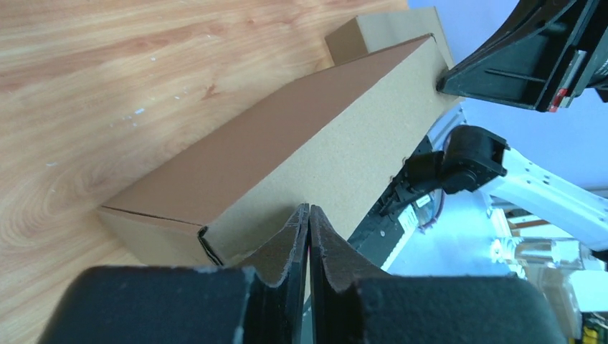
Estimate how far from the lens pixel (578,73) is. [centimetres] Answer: approximately 23.8 centimeters
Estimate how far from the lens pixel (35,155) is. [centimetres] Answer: approximately 22.7 centimeters
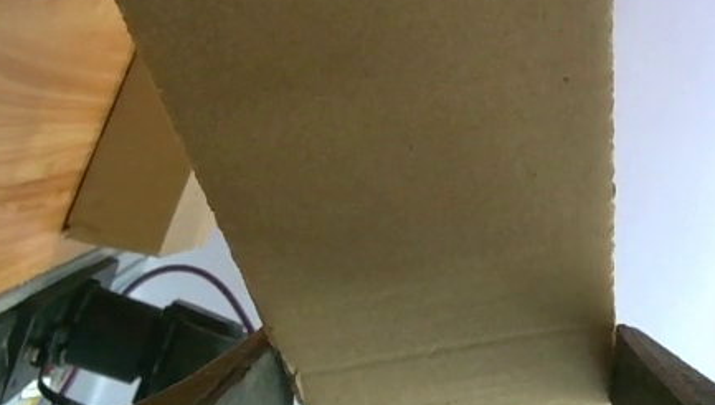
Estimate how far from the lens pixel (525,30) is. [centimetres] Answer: approximately 8.9 centimeters
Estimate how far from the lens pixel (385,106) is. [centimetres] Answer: approximately 9.6 centimeters
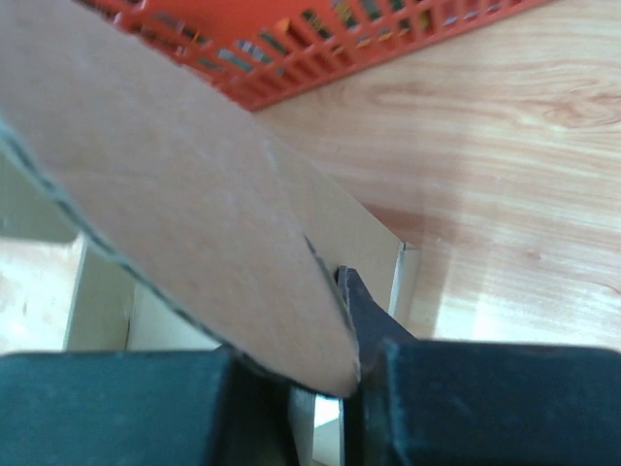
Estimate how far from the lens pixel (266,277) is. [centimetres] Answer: approximately 6.9 centimeters
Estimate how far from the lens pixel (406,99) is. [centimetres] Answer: approximately 31.8 centimeters
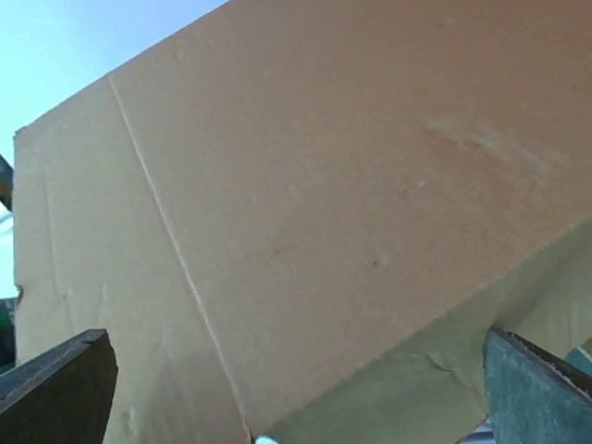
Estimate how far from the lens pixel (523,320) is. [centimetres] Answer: approximately 14.3 centimeters
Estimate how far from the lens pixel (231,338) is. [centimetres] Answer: approximately 15.1 centimeters
